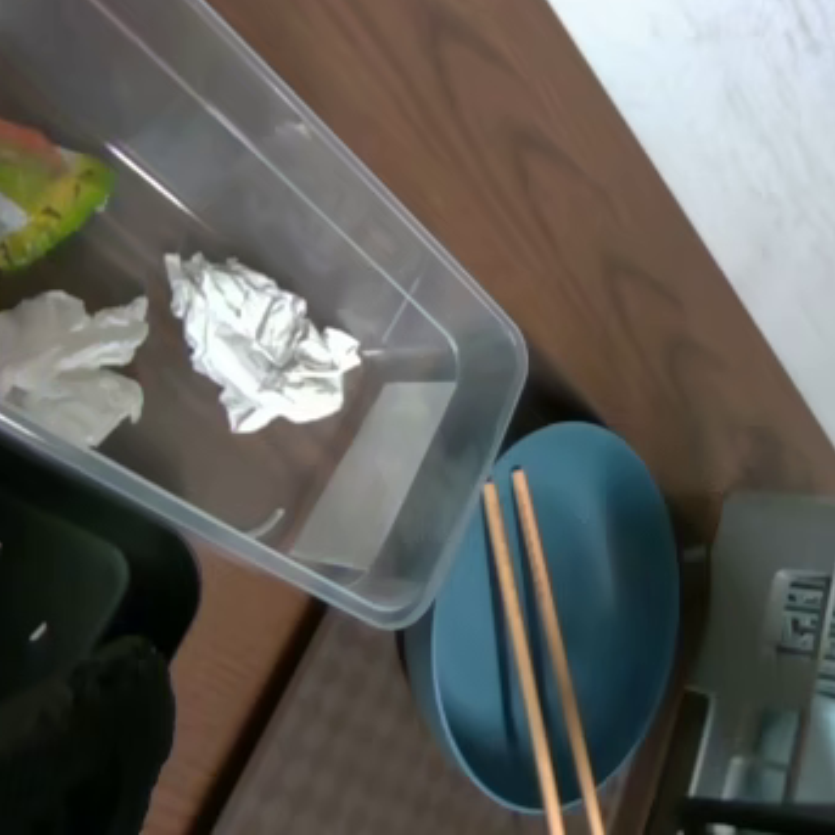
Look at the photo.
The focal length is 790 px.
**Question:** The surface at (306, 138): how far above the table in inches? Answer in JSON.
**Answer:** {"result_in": 3.6}

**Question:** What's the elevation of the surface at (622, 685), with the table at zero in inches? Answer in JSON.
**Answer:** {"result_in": 1.3}

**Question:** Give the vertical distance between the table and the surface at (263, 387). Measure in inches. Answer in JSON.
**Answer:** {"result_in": 1.0}

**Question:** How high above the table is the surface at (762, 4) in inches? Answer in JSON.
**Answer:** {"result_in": 4.9}

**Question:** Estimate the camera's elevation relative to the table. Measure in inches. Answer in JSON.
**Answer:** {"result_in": 12.8}

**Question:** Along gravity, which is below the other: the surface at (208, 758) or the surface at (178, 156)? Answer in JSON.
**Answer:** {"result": "surface at (208, 758)"}

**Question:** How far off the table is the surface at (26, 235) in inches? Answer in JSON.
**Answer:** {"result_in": 1.3}

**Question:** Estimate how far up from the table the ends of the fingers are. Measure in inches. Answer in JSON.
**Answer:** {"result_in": 10.1}

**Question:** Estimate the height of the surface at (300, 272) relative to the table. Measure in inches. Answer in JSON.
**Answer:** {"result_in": 1.1}

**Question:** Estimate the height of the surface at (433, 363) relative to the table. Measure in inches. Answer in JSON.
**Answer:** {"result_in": 2.2}

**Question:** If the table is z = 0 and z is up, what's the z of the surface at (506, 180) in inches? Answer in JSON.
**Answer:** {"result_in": 0.0}

